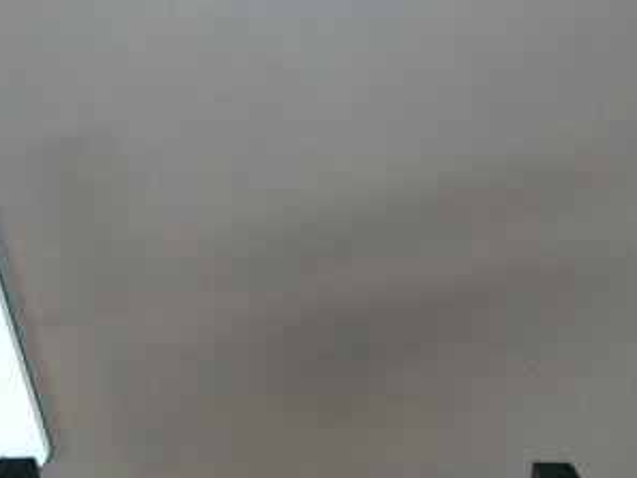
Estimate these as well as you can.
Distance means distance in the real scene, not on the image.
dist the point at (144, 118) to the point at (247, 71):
2.9 inches
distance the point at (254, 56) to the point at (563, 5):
7.8 inches
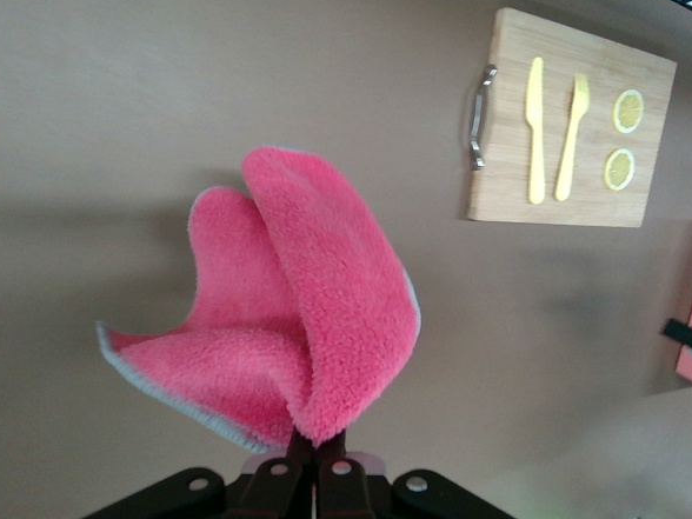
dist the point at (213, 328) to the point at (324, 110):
12.0 inches
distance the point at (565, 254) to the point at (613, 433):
16.2 inches
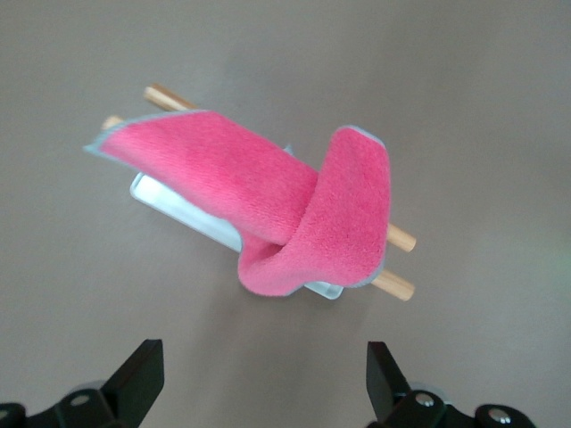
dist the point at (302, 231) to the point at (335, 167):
2.3 inches
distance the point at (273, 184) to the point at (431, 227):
9.3 inches
